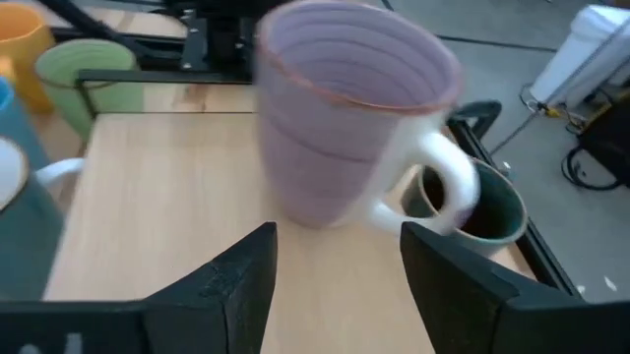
> To tow the handle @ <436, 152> further from the centre of the photo, which side of it should the rope be tied to, left or right?
right
> After the green mug @ <80, 54> and the handle trade places, the green mug @ <80, 54> ends up on which side of where it started in the image, right or left?
right
> If someone said the camera shows the green mug @ <80, 54> on the gripper's right, would you agree or disagree?
disagree
> If this scene were split into depth-ordered layers for compositing, would the layer for the handle sit below the layer for the green mug @ <80, 54>?
no
